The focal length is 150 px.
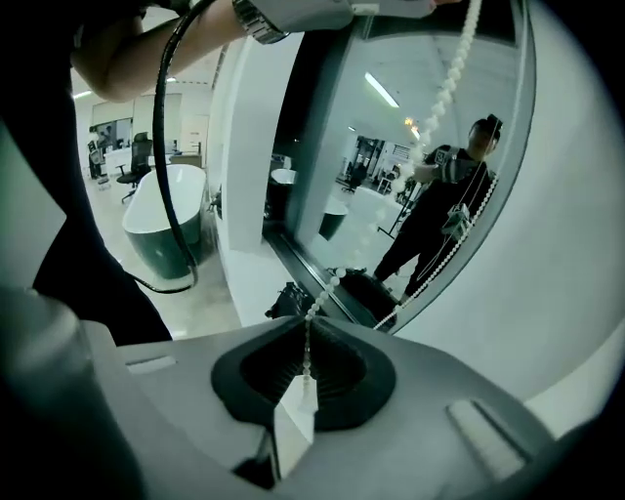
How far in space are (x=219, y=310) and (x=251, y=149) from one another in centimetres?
94.1

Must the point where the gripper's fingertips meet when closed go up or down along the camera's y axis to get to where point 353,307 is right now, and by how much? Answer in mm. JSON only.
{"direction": "down", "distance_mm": 211}

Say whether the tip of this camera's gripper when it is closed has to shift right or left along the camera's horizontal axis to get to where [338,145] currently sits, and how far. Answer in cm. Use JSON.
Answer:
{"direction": "right", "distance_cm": 16.6}

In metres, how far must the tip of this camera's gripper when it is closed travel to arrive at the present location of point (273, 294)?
0.55

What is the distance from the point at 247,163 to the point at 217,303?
876 mm

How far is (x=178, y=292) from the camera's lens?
0.82m

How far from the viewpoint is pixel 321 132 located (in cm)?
64.9

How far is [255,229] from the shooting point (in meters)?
0.77

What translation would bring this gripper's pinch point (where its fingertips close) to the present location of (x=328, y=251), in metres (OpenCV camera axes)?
(0.122, -0.016, 0.810)

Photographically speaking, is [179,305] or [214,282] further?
[214,282]

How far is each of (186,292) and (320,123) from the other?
1362 millimetres

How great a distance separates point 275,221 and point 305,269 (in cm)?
50.3

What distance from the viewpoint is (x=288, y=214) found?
100.8cm

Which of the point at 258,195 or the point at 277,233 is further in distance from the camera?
the point at 277,233

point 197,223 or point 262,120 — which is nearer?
point 262,120

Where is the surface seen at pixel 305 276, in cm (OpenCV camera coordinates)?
(-2.4, 14.8, 68.5)

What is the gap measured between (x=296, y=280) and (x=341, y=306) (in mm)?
232

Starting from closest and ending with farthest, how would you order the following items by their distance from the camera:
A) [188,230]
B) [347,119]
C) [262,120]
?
1. [262,120]
2. [347,119]
3. [188,230]

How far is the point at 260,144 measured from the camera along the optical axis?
1.742ft

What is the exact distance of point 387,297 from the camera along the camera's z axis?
0.62 m

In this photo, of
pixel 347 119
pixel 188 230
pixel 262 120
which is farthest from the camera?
pixel 188 230

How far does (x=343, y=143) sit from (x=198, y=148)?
233.4 cm

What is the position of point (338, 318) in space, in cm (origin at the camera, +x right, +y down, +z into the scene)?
(10.9, 28.5, 53.3)

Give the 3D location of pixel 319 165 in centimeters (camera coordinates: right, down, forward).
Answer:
(5.3, -44.3, 75.7)

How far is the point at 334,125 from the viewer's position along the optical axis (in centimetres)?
64.2

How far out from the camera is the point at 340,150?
0.76 meters

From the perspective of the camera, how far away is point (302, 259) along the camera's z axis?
0.77 meters
